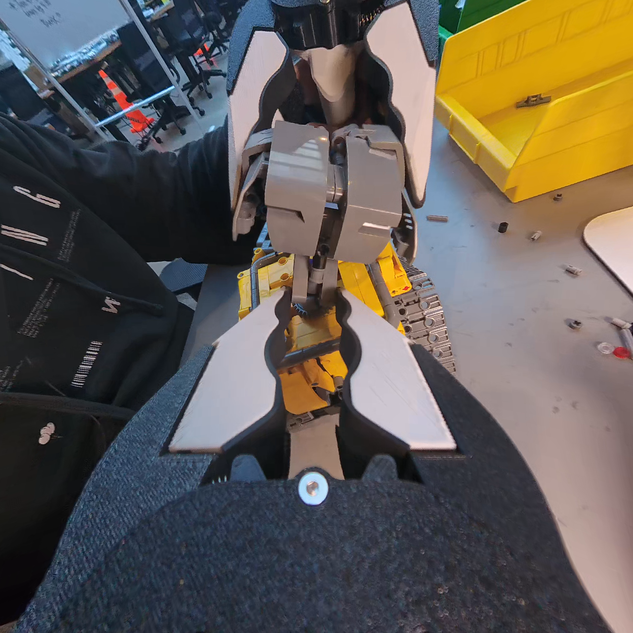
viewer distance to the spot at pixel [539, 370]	8.1 inches
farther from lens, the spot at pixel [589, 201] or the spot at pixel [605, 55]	the spot at pixel [605, 55]
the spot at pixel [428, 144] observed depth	5.2 inches
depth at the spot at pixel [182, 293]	21.6 inches
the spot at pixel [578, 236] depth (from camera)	9.8 inches
